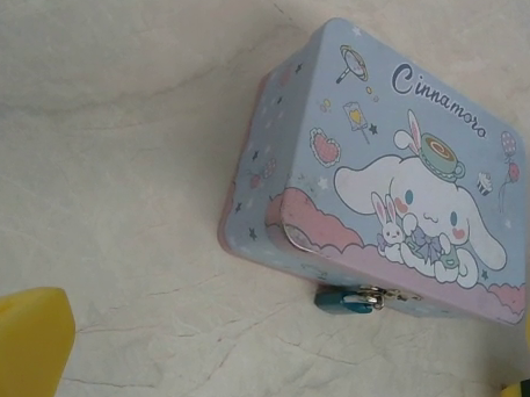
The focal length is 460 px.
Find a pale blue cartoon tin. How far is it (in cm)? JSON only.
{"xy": [378, 179], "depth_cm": 23.1}
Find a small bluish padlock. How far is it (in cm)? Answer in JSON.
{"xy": [345, 301], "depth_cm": 25.7}
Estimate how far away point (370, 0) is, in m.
0.388
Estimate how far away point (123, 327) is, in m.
0.217
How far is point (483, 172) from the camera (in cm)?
27.9
